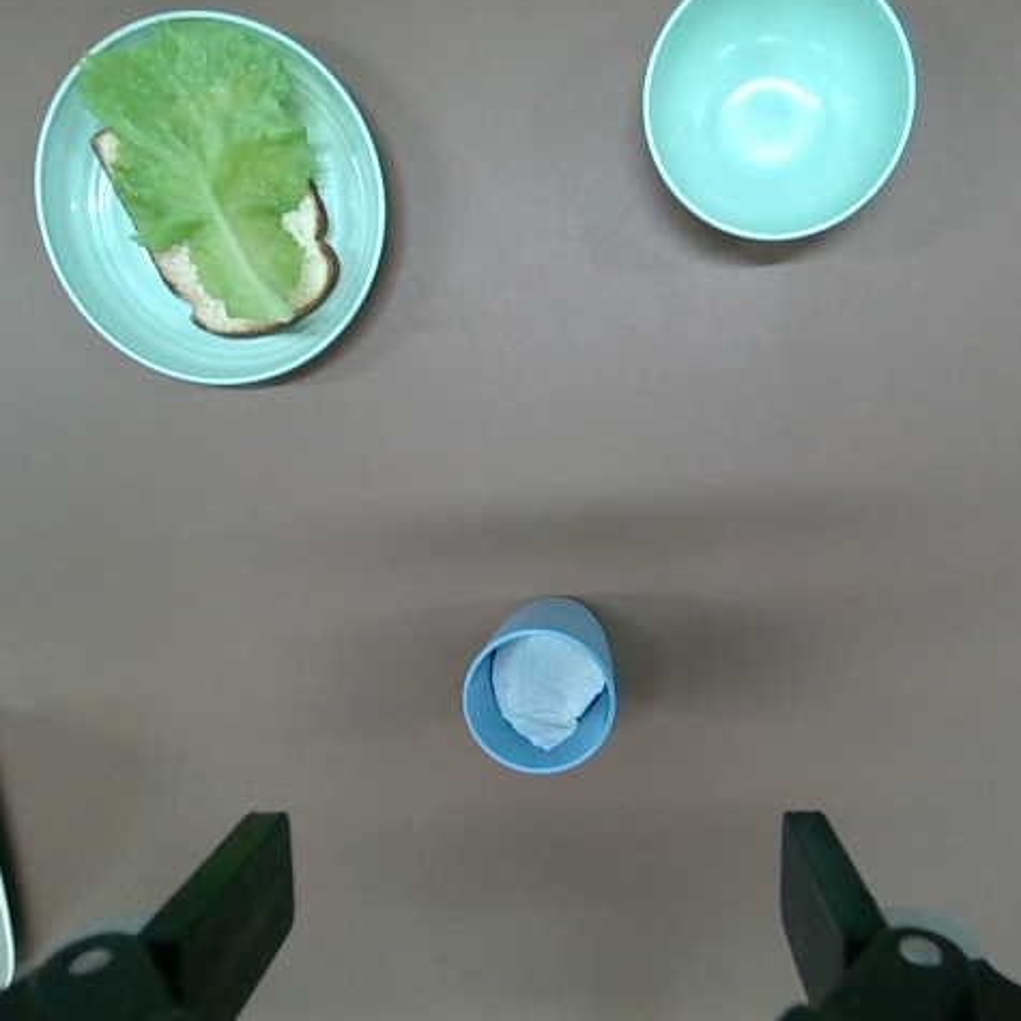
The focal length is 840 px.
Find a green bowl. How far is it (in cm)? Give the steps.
Pixel: (779, 95)
Edges: (643, 114), (912, 114)
Apparent size = 912 - 643 = 269 px
True size: about 13.5 cm
Depth = focal length * true size / apparent size = 840 * 13.5 / 269 = 42.2 cm
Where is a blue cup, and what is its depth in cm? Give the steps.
Pixel: (557, 617)
Edges: (465, 685), (613, 685)
Apparent size = 613 - 465 = 148 px
True size: about 8.6 cm
Depth = focal length * true size / apparent size = 840 * 8.6 / 148 = 48.8 cm
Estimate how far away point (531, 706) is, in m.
0.471
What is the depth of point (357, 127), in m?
0.463
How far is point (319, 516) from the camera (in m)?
0.523
